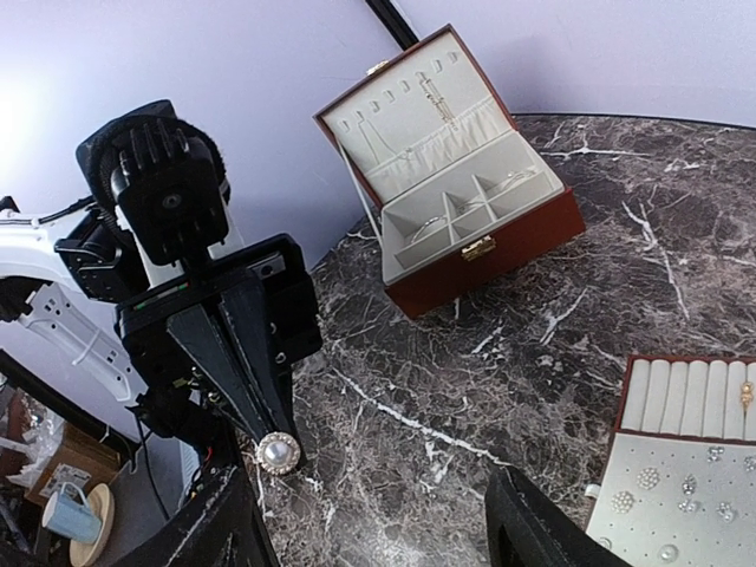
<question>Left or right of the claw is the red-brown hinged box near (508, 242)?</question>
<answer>right</answer>
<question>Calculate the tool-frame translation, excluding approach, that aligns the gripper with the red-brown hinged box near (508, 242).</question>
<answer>14.6 centimetres right, 4.8 centimetres down</answer>
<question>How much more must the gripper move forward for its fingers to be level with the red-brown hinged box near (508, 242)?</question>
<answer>approximately 32.2 centimetres</answer>
